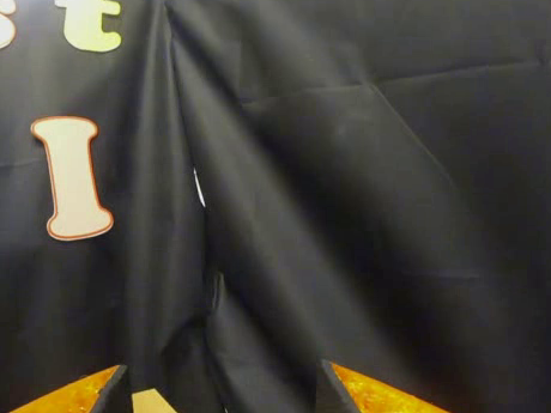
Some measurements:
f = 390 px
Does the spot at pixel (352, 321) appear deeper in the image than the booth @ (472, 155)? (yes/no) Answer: Yes.
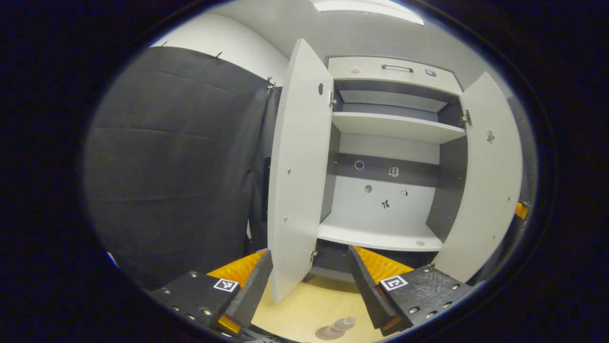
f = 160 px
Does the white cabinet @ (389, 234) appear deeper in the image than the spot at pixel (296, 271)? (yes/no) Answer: Yes.
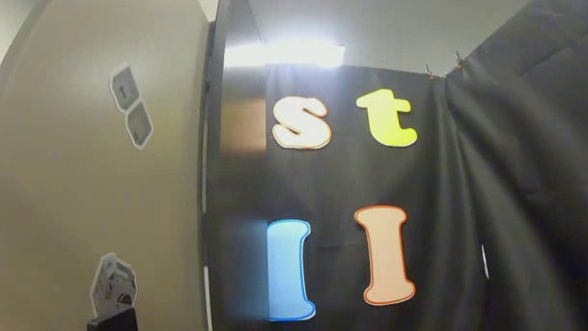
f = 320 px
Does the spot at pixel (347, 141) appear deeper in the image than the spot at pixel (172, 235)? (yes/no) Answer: Yes.
